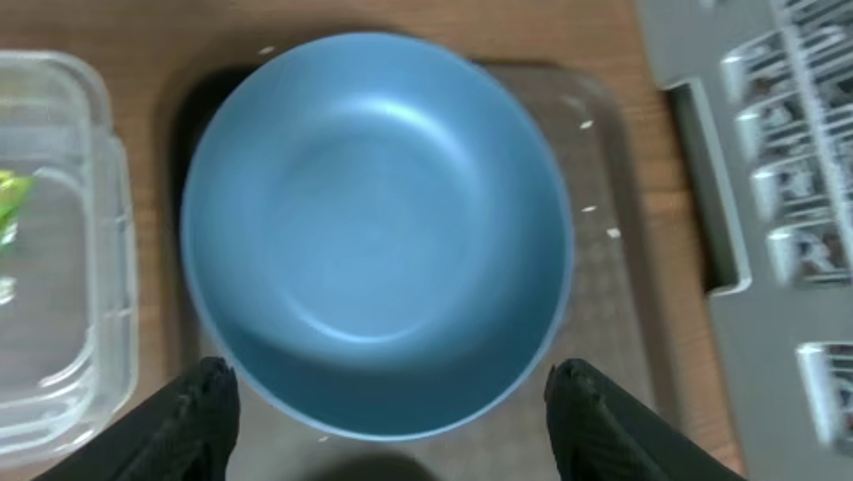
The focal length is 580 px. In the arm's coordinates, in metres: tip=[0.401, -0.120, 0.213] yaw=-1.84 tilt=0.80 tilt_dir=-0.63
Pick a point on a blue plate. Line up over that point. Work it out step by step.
Blue plate: pixel (380, 249)
Spot straight below the gripper: (249, 363)
Offset right in the image: about 0.074 m
Offset up in the image: about 0.063 m
Image right, in the arm's axes = (cos(yaw), sin(yaw)) = (cos(-1.84), sin(-1.84)) = (-0.266, -0.964)
Image up, in the arm's axes = (-sin(yaw), cos(yaw)) = (0.964, -0.266)
Move = offset right * image right + offset up * image up = 0.074 * (-0.266, -0.964) + 0.063 * (0.964, -0.266) = (0.041, -0.088) m
Goal = tip + move = (0.401, -0.120) + (0.041, -0.088) = (0.442, -0.208) m
Distance to move = sqrt(0.041^2 + (-0.088)^2) = 0.097 m
Lined up before the move (within 0.02 m)? 0.097 >= 0.02, so no
